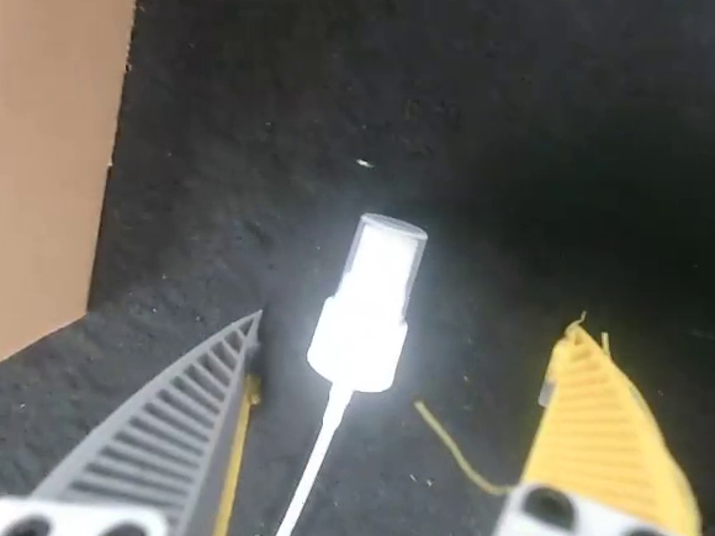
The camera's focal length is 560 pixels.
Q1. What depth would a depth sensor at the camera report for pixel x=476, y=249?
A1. 15.2 cm.

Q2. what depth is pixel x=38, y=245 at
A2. 14.0 cm.

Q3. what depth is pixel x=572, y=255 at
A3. 14.6 cm.

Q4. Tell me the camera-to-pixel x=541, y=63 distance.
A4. 14.0 cm.

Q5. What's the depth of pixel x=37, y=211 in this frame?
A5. 13.6 cm.

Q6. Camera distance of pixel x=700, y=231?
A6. 13.8 cm.

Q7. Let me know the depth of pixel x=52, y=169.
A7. 13.7 cm.

